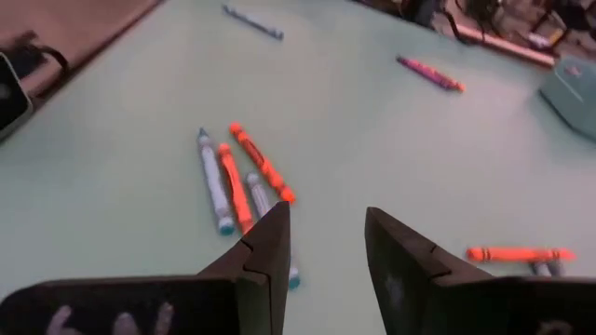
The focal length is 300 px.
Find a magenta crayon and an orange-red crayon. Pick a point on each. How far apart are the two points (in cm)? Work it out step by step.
Magenta crayon: pixel (413, 64), depth ≈ 41.9 cm
Orange-red crayon: pixel (274, 178), depth ≈ 21.5 cm
Gap across the image ≈ 23.2 cm
Depth gap = 41.9 - 21.5 = 20.4 cm
Distance = √(gap across the image² + depth gap²) = √(23.2² + 20.4²) = 30.9 cm
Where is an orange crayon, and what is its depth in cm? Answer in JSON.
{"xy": [499, 254], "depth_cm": 22.4}
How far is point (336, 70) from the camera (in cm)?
35.8
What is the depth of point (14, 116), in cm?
18.0
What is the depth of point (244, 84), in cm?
28.9
